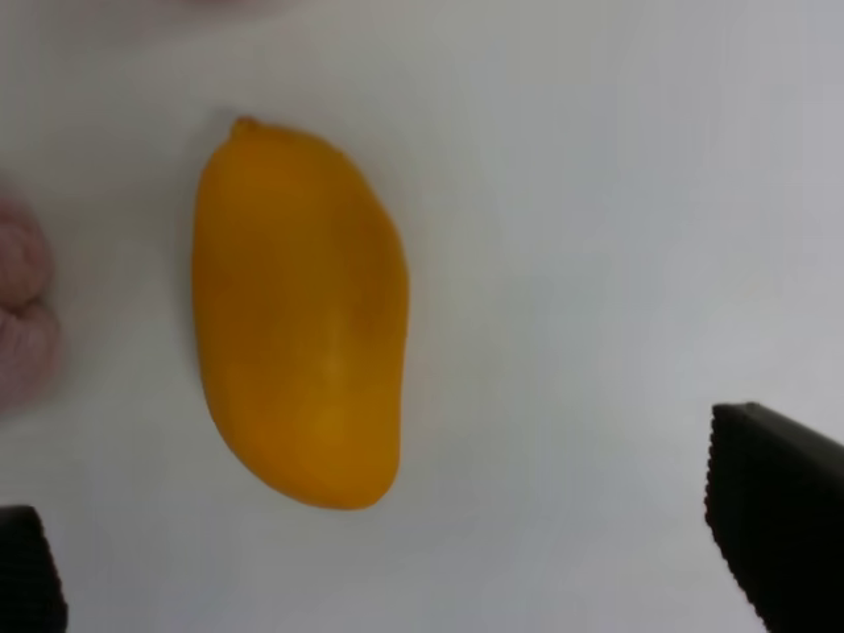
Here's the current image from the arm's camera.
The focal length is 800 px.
1. 17 centimetres wide hole, the mango pass or not
Write 1 for yes and 0 for no.
1
2. please estimate depth for the mango
The distance between the camera and the mango comes out to 24.0 centimetres.
3. What is the longest measurement of the mango?
Based on the photo, the length of the mango is estimated at 11.6 centimetres.
